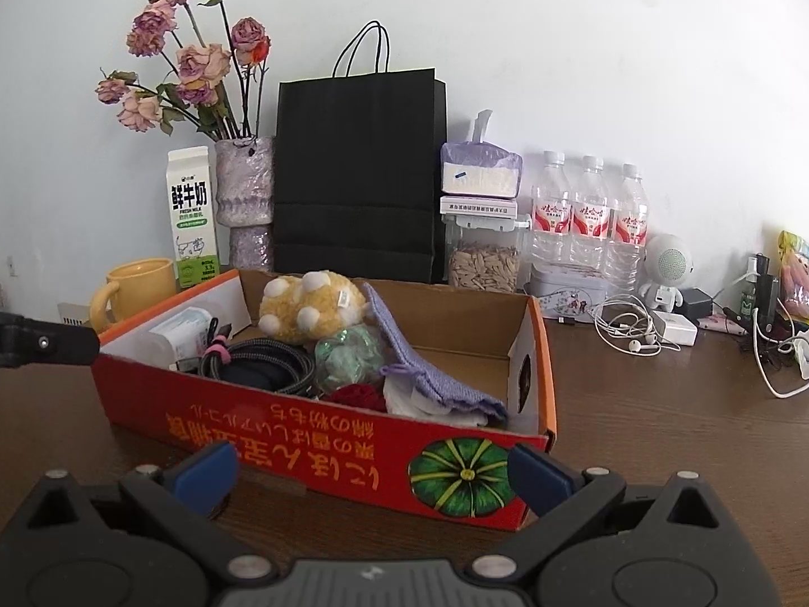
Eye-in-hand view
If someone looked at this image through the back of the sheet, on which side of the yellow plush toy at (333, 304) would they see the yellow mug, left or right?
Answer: right
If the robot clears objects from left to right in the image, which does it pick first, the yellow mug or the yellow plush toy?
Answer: the yellow mug
